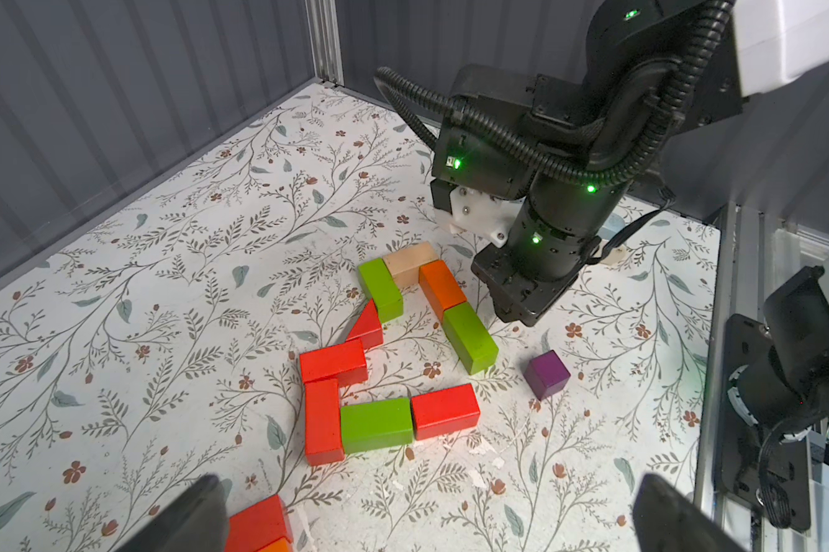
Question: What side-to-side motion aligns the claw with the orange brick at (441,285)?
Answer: I'd say 1.5 centimeters right.

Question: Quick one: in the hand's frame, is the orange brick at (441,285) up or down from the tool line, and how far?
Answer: It's 14.3 centimeters down in the gripper's frame.

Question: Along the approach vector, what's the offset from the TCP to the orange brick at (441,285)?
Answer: Around 33.1 centimeters forward.

